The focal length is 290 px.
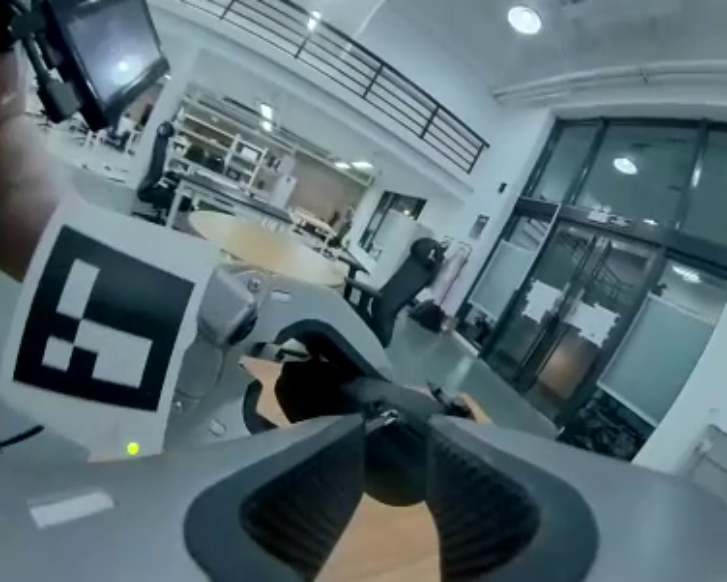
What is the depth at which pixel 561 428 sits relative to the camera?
8.611 ft

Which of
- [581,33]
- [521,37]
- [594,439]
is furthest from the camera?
[521,37]

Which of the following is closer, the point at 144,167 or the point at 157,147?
the point at 157,147

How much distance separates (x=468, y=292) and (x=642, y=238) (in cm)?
263.4

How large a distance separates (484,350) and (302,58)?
505.2 centimetres

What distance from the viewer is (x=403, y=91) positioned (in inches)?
155.95

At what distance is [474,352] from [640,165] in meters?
3.57

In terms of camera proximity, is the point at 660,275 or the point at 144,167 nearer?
the point at 660,275

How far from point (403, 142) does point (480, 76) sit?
220.6 cm

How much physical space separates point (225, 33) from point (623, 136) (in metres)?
5.77

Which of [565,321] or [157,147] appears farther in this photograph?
[565,321]

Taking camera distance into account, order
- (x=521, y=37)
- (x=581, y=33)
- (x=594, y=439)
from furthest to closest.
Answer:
(x=521, y=37)
(x=581, y=33)
(x=594, y=439)

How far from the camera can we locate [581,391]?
2.69 metres

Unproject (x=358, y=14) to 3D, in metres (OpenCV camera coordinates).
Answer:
(-0.217, -4.956, 4.010)

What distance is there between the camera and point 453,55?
13.569 feet

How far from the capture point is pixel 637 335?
7.657ft

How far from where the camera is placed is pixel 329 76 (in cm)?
366.3

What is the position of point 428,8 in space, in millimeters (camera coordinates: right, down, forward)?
(939, -4598, 3475)

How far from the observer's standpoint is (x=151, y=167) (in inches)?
99.87

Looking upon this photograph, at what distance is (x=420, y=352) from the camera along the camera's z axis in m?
3.36

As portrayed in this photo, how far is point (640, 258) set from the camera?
2431 mm

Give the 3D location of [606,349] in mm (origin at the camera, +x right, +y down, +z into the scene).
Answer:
(2653, 685, 2573)

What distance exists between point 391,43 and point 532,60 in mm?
2455
